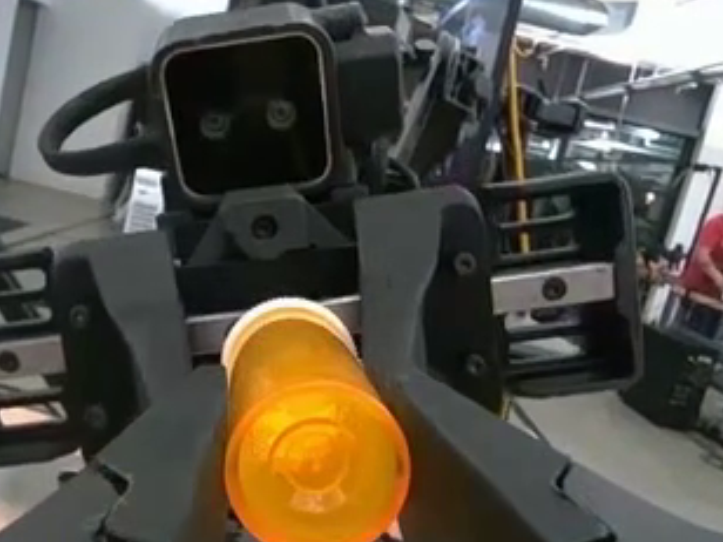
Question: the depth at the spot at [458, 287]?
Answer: The camera is 188 mm from the spot at [458, 287].

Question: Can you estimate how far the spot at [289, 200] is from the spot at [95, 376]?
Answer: 68 mm or so.

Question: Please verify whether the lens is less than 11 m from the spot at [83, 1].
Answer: Yes.

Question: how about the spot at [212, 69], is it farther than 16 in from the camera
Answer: No.

